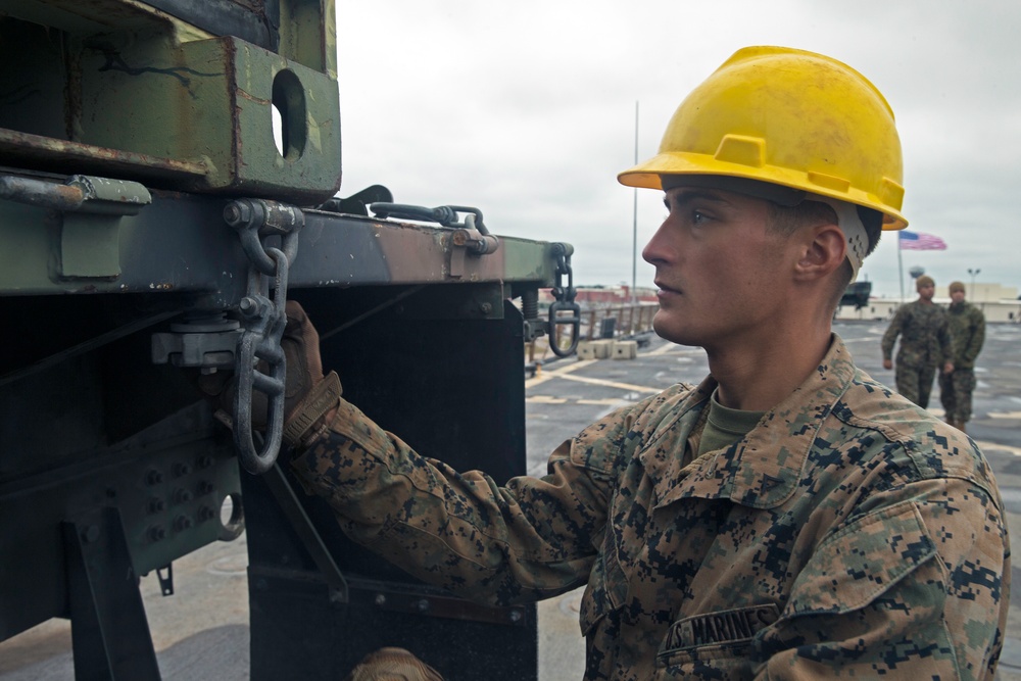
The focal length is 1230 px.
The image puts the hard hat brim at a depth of 121 cm.
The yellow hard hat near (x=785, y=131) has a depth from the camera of 123 cm.
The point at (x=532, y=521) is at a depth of 143 cm.
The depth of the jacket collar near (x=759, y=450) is 118 cm.
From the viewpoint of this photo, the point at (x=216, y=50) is 100 cm away.
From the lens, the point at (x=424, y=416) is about 164 cm away.
